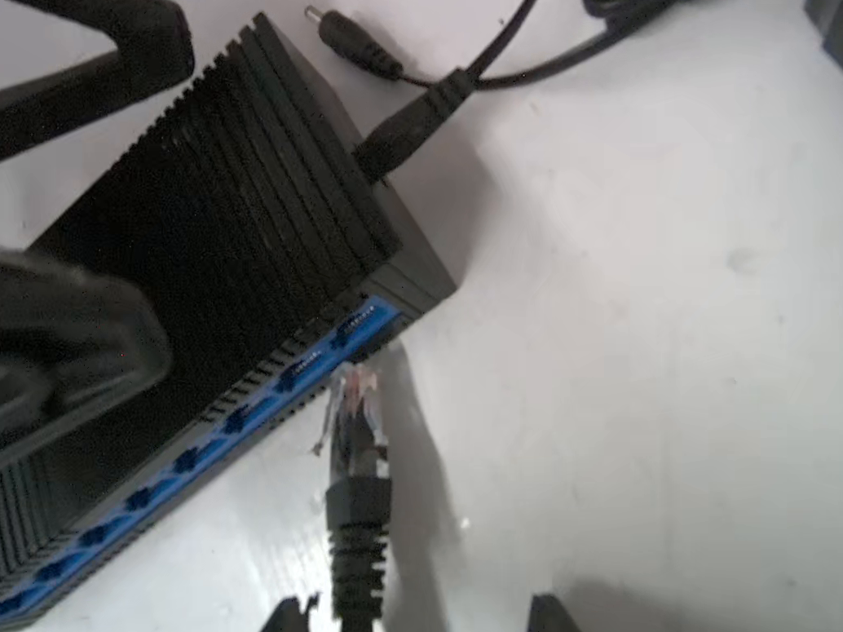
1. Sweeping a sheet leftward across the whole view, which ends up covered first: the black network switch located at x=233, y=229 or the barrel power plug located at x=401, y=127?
the barrel power plug
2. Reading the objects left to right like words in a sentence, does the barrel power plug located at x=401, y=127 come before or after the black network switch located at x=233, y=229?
after
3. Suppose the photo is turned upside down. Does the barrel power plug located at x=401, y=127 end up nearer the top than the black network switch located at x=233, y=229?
no
